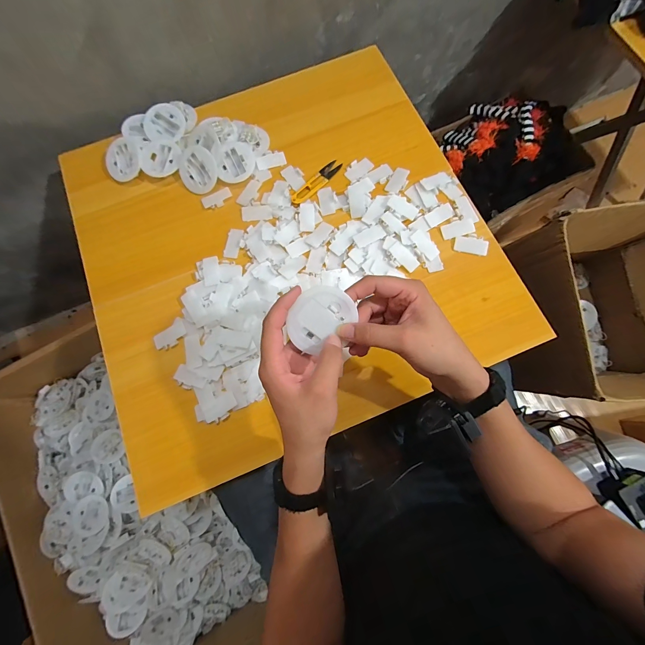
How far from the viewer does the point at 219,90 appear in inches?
22.11

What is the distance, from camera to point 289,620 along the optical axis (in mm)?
279

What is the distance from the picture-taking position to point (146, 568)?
0.558 m

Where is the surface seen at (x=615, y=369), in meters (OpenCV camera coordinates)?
(0.612, 0.098, 0.630)

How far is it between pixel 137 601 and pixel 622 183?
1.774 meters

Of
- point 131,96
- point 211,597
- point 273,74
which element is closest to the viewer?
point 131,96

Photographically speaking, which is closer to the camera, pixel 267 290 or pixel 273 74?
pixel 267 290

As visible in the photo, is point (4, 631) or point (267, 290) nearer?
point (267, 290)

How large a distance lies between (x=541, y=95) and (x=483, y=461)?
110.6cm

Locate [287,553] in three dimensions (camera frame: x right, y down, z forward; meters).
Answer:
(-0.033, 0.219, 0.286)

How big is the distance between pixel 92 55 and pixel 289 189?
0.356 metres

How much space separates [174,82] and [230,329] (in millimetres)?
465

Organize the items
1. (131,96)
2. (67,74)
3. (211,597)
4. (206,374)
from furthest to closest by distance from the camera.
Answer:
(211,597)
(131,96)
(67,74)
(206,374)

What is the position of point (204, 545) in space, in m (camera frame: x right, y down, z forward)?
(-0.241, 0.457, 0.617)

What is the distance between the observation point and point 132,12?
44.4 cm

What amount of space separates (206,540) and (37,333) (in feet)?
2.992

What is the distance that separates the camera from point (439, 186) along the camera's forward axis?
470 millimetres

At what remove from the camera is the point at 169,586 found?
59.8cm

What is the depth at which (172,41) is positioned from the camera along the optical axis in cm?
48.6

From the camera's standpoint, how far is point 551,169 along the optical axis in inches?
27.20

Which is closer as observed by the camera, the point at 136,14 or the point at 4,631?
the point at 136,14

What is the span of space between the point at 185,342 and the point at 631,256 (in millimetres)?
815

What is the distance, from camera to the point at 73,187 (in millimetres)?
500
